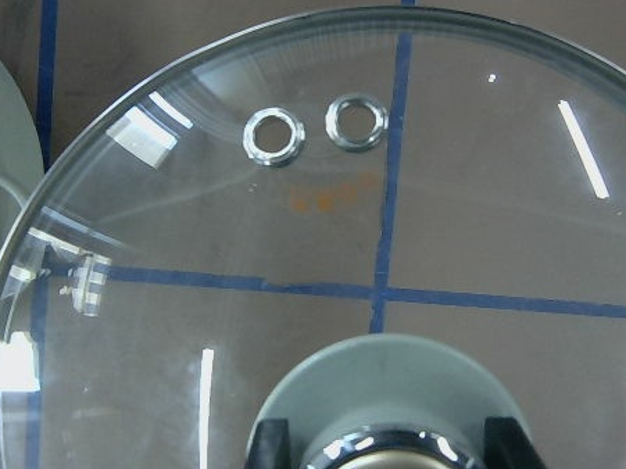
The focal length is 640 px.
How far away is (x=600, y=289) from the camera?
17.12 inches

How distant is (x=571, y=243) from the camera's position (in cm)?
42.2

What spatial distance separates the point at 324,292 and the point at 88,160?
0.241 m

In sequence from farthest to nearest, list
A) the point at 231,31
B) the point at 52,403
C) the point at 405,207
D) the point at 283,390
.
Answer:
the point at 231,31 > the point at 405,207 > the point at 52,403 > the point at 283,390

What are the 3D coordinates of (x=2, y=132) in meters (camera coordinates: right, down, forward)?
(-0.170, -0.056, 0.358)

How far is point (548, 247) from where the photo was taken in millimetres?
425

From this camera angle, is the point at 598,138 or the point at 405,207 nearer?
the point at 598,138

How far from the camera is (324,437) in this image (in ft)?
0.456

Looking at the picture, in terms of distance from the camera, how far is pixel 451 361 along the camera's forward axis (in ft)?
0.488

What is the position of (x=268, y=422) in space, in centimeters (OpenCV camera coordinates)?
(-1.0, 4.4, 15.4)

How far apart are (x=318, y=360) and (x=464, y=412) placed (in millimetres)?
35

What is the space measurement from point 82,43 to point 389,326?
0.934 ft

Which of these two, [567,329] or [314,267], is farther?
[567,329]

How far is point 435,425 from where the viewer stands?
136mm

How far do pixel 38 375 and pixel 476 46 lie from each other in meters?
0.168

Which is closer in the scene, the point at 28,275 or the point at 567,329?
the point at 28,275

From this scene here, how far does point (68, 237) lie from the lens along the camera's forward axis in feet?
0.649

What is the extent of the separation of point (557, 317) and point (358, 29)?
31.3 centimetres

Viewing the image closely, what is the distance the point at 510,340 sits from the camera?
0.439 metres

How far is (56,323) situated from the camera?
0.682 ft

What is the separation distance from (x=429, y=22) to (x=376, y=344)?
0.092 m

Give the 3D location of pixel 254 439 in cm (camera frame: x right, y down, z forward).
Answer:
(-1.3, 4.7, 14.9)

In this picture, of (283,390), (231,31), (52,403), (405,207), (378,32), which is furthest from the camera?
(231,31)
